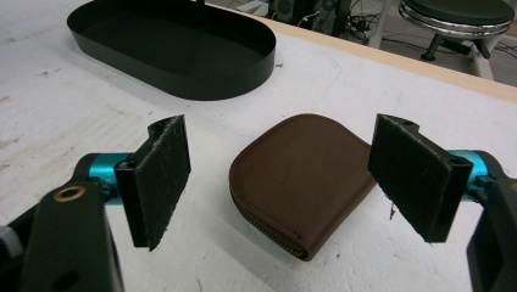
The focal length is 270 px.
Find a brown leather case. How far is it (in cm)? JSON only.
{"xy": [303, 181], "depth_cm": 17.7}
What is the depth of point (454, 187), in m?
0.07
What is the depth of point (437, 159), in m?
0.08
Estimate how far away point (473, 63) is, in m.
1.47
